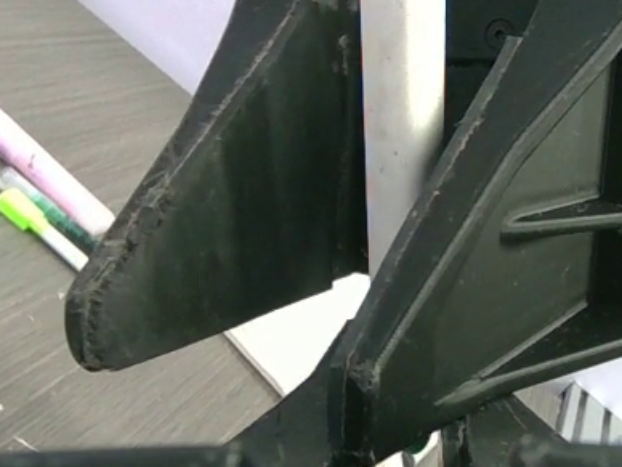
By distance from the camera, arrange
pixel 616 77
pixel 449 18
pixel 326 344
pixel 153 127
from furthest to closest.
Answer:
pixel 153 127 → pixel 326 344 → pixel 449 18 → pixel 616 77

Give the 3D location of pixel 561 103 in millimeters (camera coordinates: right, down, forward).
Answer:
(35, -18, 94)

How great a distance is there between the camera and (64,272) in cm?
44.5

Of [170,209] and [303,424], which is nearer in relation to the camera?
[303,424]

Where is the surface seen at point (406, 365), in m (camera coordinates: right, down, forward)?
(0.012, 0.017, 0.088)

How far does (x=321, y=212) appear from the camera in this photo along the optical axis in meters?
0.143

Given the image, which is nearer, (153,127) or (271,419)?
(271,419)

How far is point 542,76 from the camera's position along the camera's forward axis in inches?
3.78

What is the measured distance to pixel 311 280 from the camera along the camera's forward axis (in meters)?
0.145

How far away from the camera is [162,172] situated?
0.380 ft

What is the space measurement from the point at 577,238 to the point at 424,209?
3.5 centimetres

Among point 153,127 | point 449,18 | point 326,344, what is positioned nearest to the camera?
point 449,18

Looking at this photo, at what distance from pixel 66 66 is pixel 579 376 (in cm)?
54.3

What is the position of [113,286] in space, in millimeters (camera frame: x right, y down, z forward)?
(-28, 8, 107)

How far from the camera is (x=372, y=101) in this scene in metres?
0.104

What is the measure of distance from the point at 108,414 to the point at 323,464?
33.2 cm

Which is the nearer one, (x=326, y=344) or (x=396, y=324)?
(x=396, y=324)

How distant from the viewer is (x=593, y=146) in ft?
0.360

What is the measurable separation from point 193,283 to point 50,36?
59.1 cm

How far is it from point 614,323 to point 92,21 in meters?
0.678

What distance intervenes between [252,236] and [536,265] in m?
0.051

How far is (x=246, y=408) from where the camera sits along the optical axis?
16.96 inches

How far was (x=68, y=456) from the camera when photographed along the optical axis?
3.6 cm
